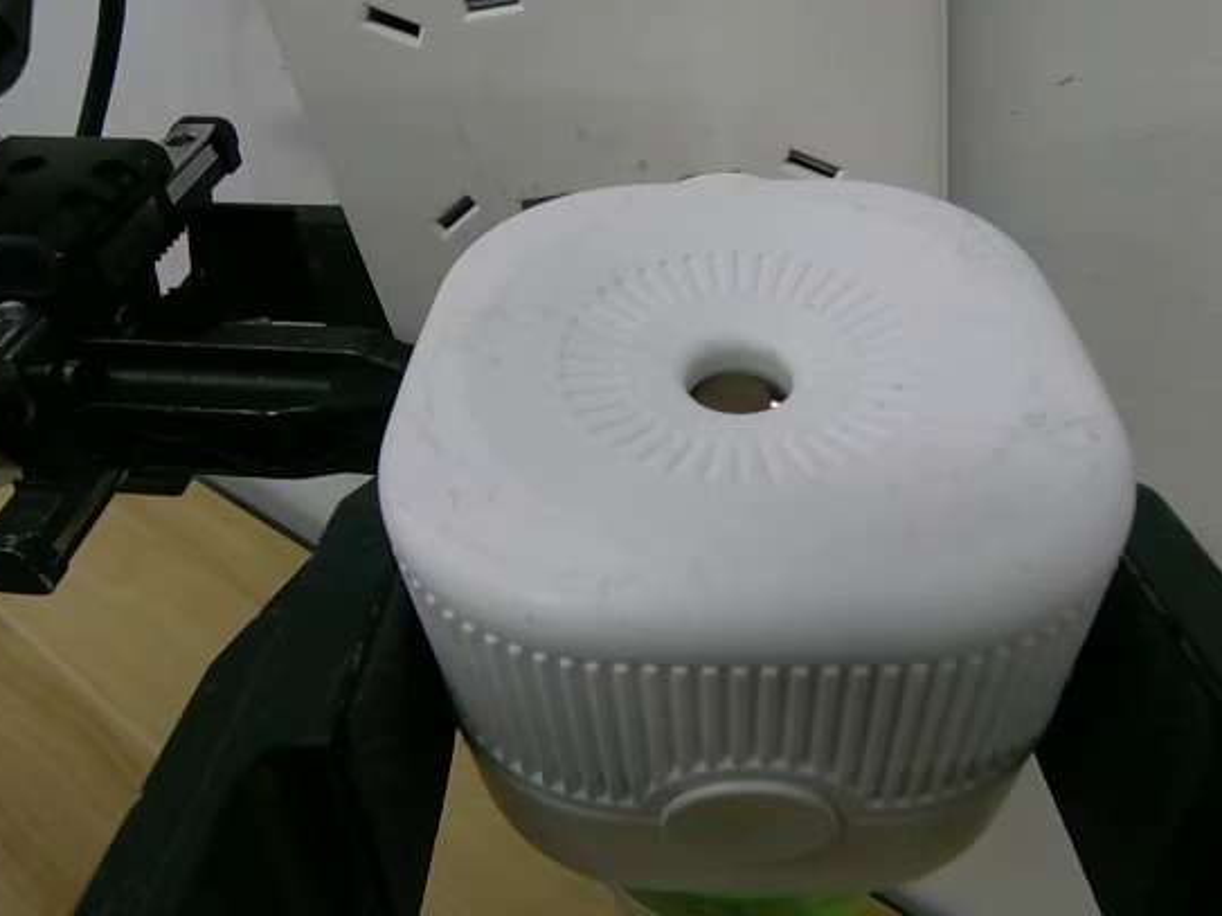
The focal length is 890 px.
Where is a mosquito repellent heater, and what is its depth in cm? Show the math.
Pixel: (757, 494)
Endpoints: (390, 534), (1124, 534)
Apparent span = 1124 - 390 = 734 px
Real span ≈ 5.1 cm
Depth = focal length × real span / apparent span = 890 × 5.1 / 734 = 6.2 cm
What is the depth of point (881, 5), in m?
0.10
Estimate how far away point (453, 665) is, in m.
0.07
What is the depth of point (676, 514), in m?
0.06
